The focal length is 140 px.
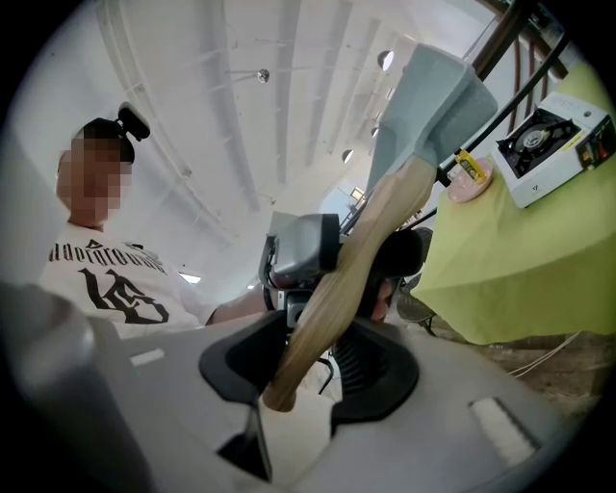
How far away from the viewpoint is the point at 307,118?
11.948ft

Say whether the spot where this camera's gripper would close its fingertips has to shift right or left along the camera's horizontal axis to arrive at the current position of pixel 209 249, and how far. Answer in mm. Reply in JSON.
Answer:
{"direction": "left", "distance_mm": 2917}

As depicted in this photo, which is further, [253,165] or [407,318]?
[253,165]

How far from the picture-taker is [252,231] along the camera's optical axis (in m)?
4.596

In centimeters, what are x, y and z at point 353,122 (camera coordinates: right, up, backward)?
(184.9, 522.6, -516.9)

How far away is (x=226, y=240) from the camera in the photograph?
4.145 metres

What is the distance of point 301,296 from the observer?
0.536 feet

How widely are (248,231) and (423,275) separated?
4813 millimetres

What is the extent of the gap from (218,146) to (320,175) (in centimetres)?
429.7

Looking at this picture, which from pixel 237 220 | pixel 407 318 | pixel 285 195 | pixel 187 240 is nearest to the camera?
pixel 407 318

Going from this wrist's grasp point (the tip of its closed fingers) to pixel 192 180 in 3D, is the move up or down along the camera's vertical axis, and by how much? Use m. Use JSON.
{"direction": "up", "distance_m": 1.129}

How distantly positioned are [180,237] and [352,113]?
23.273ft

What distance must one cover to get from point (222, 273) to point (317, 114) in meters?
5.803

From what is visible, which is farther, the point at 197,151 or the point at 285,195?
the point at 285,195

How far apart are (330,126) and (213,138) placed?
4.160 metres

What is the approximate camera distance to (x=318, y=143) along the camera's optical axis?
474.0 cm

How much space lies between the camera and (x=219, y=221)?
134.26 inches

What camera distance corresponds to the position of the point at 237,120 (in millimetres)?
1948

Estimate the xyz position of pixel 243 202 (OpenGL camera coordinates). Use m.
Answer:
(-1.948, 1.162, -3.936)

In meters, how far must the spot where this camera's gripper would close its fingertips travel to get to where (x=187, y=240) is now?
3.895

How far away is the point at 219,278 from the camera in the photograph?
4.048 m

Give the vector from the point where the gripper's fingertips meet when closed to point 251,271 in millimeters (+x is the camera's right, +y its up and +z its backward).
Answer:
(-1895, -854, -4323)

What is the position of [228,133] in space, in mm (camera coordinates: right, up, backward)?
(-1579, 2093, -2183)

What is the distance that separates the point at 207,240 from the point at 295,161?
3841 mm

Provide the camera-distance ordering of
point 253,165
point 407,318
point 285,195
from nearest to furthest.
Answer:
1. point 407,318
2. point 253,165
3. point 285,195

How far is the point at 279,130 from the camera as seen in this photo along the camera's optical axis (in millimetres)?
3317

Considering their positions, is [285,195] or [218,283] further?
[285,195]
